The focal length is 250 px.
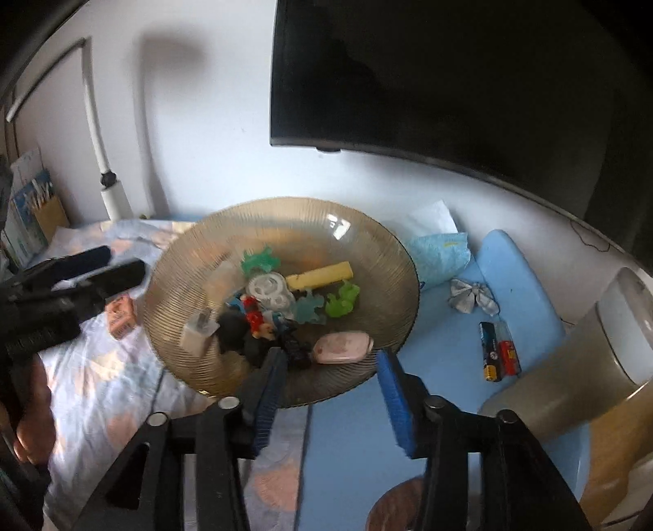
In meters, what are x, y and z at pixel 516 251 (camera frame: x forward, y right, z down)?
(0.278, 0.261, -0.054)

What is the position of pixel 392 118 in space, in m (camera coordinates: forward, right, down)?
(0.198, 0.062, -0.167)

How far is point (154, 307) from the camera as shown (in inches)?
7.81

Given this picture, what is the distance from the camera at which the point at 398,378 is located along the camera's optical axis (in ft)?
0.293

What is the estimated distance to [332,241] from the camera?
331 mm

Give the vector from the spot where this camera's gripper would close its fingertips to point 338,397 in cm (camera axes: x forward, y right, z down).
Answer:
(8.9, 0.8, 6.3)

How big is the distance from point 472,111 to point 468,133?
26 mm

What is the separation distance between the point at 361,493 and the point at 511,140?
372 mm

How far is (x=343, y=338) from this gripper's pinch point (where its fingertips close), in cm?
9.9

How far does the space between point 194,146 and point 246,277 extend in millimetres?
248

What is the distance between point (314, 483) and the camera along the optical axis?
162mm

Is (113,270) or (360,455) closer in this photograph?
(113,270)

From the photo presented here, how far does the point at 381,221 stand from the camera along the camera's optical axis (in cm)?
39.2

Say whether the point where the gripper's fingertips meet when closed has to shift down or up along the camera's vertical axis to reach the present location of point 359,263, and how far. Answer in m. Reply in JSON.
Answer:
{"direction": "up", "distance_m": 0.070}

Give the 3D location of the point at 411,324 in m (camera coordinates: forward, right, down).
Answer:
(0.189, 0.064, 0.028)

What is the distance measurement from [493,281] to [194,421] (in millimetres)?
391

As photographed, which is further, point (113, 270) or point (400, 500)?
point (400, 500)

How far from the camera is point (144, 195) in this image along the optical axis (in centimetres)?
38.7

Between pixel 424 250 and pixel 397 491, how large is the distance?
27.1cm

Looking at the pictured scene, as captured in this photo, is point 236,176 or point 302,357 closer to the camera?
point 302,357

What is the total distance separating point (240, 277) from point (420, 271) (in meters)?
0.229

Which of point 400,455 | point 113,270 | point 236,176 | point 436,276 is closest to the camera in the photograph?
point 113,270

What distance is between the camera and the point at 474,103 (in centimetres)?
16.5

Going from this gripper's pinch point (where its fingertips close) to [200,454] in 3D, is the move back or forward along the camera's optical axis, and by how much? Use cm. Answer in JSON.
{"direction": "back", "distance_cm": 8.0}

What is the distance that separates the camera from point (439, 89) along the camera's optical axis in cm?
16.5

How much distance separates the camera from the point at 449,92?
6.48 inches

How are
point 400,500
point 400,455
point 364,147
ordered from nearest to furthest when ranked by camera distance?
point 400,500 < point 400,455 < point 364,147
